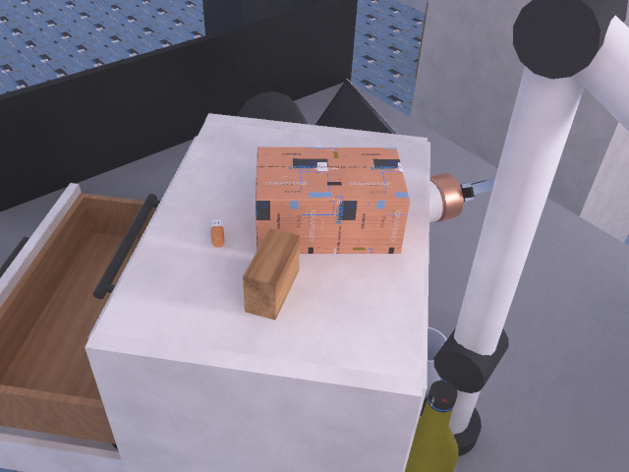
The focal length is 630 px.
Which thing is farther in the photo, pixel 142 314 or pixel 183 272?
pixel 183 272

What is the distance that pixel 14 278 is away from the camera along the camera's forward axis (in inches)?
27.21

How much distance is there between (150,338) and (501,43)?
63.48 inches

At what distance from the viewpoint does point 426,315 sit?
20.47 inches

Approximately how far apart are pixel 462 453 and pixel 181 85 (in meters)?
1.006

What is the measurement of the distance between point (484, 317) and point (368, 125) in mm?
726

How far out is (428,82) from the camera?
209.4cm

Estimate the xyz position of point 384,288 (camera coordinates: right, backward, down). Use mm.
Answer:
(60, -541, 45)

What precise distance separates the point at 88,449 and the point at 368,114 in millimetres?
972

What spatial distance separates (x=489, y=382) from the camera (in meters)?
1.061

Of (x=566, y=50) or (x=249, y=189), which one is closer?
(x=566, y=50)

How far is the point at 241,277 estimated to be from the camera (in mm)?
544

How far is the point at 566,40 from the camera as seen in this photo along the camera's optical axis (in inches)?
20.74

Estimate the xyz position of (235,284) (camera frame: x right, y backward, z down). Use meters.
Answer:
(-0.068, -0.537, 0.042)

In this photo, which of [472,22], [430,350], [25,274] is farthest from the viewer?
[472,22]

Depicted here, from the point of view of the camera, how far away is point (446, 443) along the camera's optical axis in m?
0.726

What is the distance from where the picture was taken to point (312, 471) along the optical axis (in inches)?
21.87
